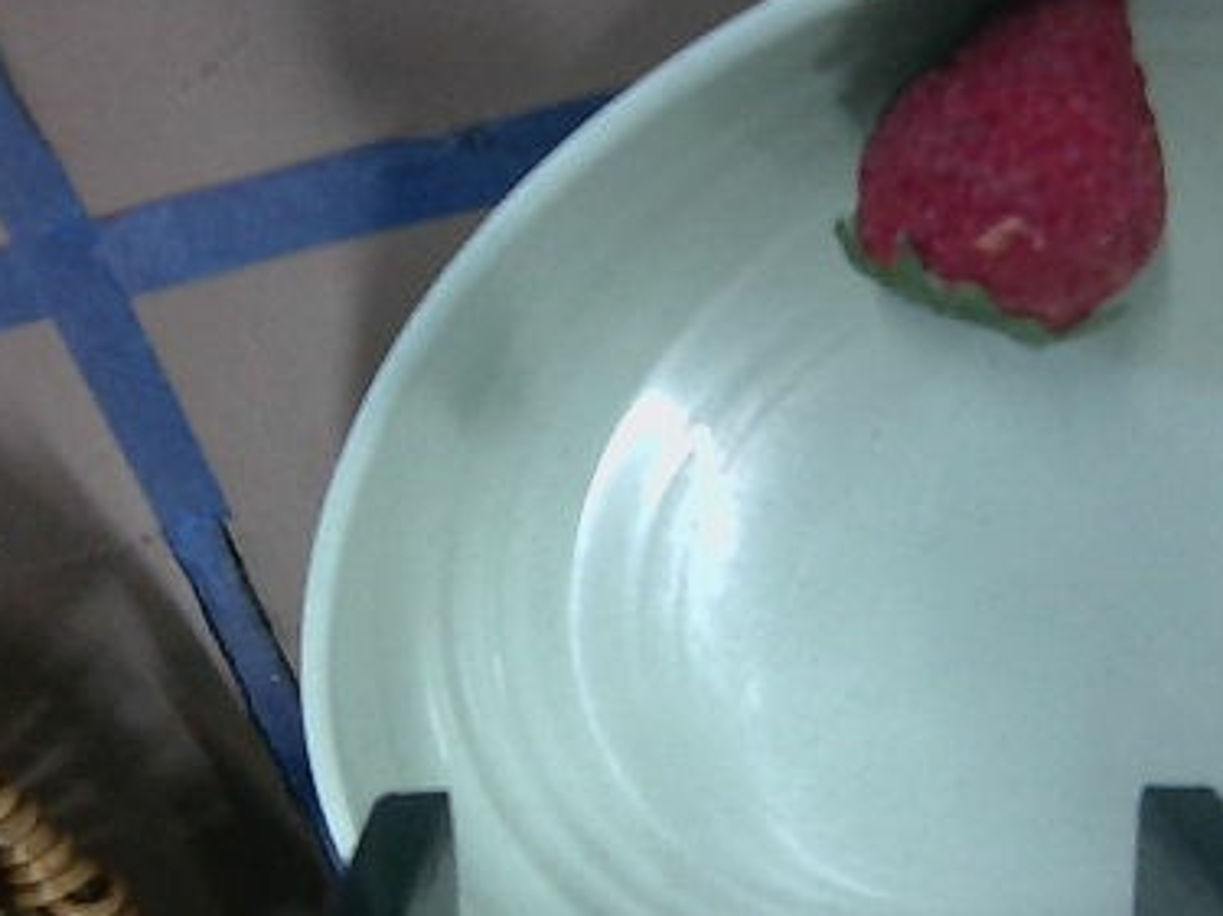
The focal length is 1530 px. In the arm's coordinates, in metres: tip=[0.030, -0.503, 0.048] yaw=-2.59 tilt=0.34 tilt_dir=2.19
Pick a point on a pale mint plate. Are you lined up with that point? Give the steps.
Pale mint plate: at (797, 607)
Going straight down, the gripper lands at: (774, 588)
Offset right in the image ≈ 0.003 m
Offset up in the image ≈ -0.003 m
Image right, in the arm's axes = (cos(yaw), sin(yaw)) = (cos(-2.59), sin(-2.59)) = (-0.852, -0.524)
Image up, in the arm's axes = (-sin(yaw), cos(yaw)) = (0.524, -0.852)
Move = offset right · image right + offset up · image up = 0.003 · (-0.852, -0.524) + (-0.003) · (0.524, -0.852) = (-0.004, 0.001) m
New position = tip + move = (0.030, -0.503) + (-0.004, 0.001) = (0.026, -0.502) m
Length of the move = √((-0.004)² + 0.001²) = 0.004 m
Lined up (within 0.02 m)? 0.004 < 0.02, so yes
